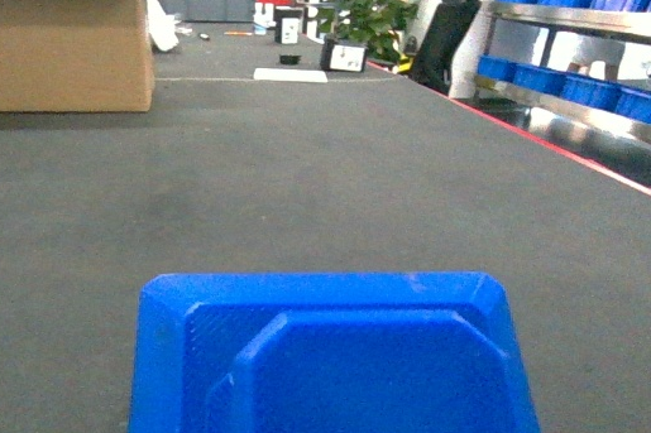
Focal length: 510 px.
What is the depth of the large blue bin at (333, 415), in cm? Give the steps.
True span ≈ 5.0 cm
Edge pixels: (132, 415), (534, 415)
Span in the image = 534 - 132 = 402 px
Distance from the camera = focal length · true span / span in the image = 510 · 5.0 / 402 = 6.3 cm
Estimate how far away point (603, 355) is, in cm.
44.8
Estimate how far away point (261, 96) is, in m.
1.265
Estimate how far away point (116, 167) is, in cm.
80.5
